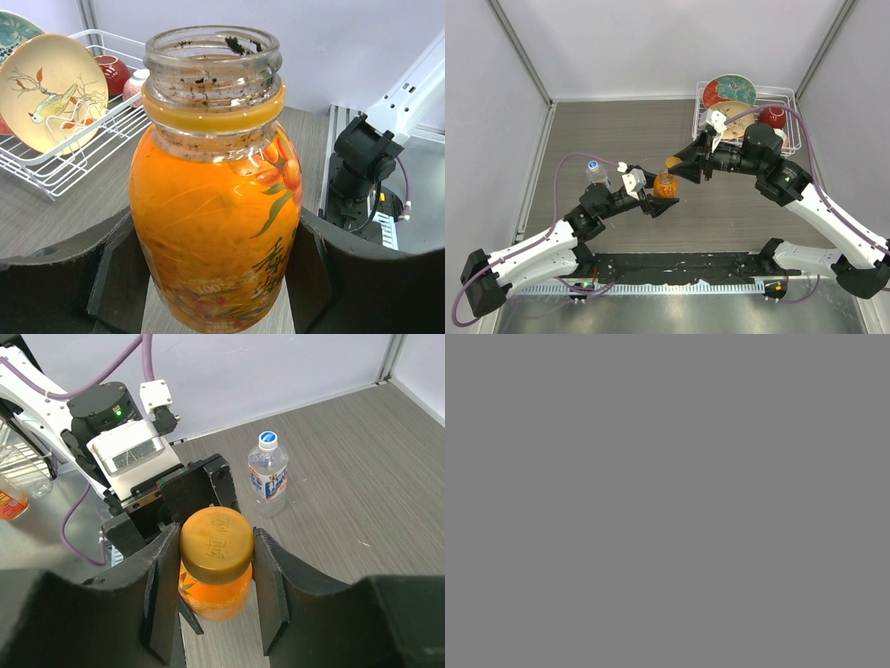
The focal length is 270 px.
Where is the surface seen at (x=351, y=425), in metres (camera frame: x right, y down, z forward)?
(0.329, -0.191, 0.695)

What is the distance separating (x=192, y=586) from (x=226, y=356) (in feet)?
2.089

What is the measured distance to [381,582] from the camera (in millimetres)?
33

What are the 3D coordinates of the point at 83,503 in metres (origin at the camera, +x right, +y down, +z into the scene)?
(-0.358, 0.007, 0.693)

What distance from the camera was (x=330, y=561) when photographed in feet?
1.662

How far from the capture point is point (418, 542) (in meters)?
0.500

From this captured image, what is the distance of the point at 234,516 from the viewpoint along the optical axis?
0.142m

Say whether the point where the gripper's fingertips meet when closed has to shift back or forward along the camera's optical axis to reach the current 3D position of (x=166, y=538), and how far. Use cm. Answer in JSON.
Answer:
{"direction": "back", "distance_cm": 2.8}

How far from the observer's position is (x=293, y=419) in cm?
74.4

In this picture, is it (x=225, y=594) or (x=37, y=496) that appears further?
(x=37, y=496)

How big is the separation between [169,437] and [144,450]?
66.9 centimetres

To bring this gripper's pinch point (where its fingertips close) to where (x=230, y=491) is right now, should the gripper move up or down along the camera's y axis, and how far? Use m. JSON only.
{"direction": "up", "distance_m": 0.027}

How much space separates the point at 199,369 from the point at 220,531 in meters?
0.651

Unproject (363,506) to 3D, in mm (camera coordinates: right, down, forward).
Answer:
(290, 12, 561)

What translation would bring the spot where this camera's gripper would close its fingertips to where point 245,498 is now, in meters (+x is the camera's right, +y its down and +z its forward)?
(0.052, -0.023, 0.470)

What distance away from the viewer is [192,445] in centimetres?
74.8

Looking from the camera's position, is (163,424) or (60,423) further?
(60,423)

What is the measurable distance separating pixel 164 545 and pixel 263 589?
43mm

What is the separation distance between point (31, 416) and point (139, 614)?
0.492m

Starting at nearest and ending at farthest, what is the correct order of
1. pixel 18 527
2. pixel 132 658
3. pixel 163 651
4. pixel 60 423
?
1. pixel 132 658
2. pixel 163 651
3. pixel 60 423
4. pixel 18 527

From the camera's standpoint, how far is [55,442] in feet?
1.460

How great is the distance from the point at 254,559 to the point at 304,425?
0.653 m

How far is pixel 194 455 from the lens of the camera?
0.724 metres

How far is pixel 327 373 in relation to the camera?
77.6 cm

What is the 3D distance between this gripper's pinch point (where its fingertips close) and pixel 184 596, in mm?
82

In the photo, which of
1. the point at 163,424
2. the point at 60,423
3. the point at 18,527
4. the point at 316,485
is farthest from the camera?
the point at 18,527

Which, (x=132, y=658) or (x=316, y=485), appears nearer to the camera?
(x=132, y=658)
